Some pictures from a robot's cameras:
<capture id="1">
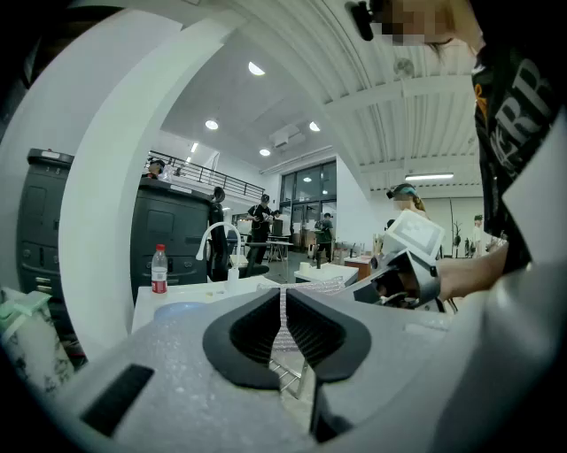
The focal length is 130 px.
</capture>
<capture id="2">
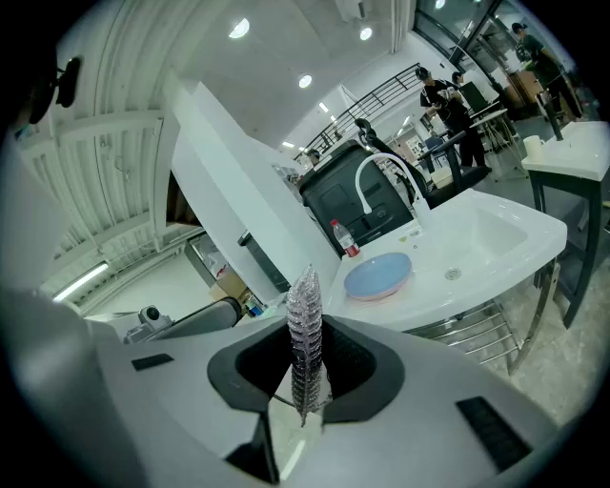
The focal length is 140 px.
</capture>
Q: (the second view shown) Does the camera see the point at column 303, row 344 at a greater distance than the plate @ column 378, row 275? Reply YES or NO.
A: NO
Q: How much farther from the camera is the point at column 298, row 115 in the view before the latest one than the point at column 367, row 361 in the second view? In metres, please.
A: 3.88 m
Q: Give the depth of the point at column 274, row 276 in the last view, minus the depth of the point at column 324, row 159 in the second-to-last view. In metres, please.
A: -4.55 m
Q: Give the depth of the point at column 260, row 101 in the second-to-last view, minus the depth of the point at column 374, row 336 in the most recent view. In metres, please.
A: 3.28 m
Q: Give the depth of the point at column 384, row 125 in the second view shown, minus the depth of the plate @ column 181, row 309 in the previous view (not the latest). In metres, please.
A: 3.50 m
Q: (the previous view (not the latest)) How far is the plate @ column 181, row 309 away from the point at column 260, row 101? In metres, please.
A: approx. 5.20 m
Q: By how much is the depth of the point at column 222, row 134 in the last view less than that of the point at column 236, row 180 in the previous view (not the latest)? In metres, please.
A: 6.21 m
